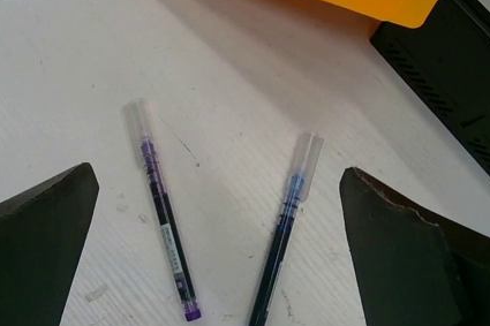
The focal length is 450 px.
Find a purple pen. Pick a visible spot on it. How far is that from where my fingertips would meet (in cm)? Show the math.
Where the fingertips would meet: at (217, 177), depth ≈ 14.9 cm
Purple pen: at (137, 110), depth ≈ 30.2 cm
Ahead = object depth - fingertip depth = 30.2 - 14.9 = 15.3 cm
Right of the fingertips ≈ -6.0 cm
Down from the fingertips ≈ -2.8 cm
Straight-line distance = √(ahead² + right² + down²) = √(15.3² + (-6.0)² + (-2.8)²) = 16.7 cm
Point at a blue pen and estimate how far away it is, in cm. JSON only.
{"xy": [309, 144], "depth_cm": 30.0}
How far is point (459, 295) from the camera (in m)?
0.073
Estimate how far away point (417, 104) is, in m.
0.310
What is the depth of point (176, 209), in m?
0.286
